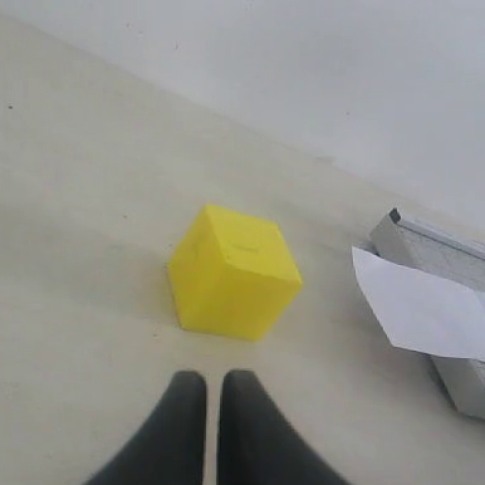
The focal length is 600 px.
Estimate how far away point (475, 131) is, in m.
0.725
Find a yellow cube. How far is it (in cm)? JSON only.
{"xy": [233, 275], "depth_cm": 36.7}
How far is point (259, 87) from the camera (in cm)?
66.9
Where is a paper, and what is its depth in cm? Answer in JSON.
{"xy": [431, 314], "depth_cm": 50.2}
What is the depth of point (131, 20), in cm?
61.0
